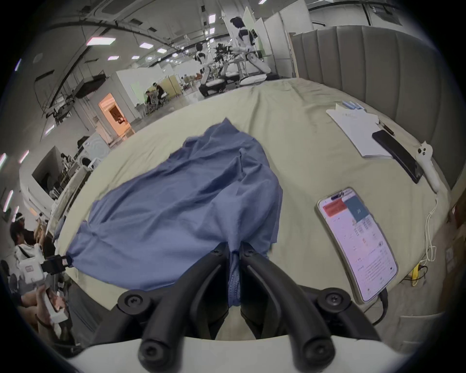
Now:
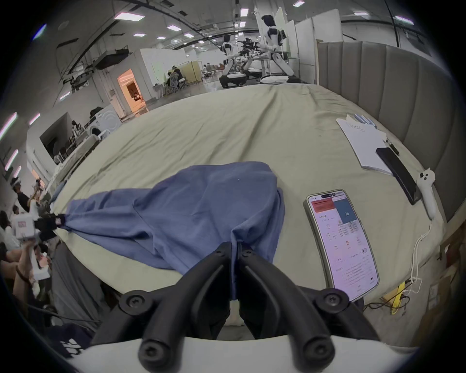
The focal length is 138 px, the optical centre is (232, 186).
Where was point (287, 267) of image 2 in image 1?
[310, 276]
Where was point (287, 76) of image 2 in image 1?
[265, 74]
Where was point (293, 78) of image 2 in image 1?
[271, 75]
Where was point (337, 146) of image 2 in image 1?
[334, 139]
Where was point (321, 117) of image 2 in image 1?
[311, 111]
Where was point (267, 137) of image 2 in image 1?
[263, 143]
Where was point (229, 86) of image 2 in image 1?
[210, 94]
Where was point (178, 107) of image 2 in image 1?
[163, 124]
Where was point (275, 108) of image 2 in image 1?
[263, 110]
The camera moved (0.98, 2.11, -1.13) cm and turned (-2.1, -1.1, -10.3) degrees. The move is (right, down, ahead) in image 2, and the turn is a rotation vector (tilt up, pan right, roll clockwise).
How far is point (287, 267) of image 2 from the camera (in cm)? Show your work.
Same point in image 1: (310, 276)
Lens distortion: too large to triangulate
Depth ≈ 13.3 cm
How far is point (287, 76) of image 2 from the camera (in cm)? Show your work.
Same point in image 1: (265, 74)
Lens distortion: too large to triangulate
Depth ≈ 174.9 cm
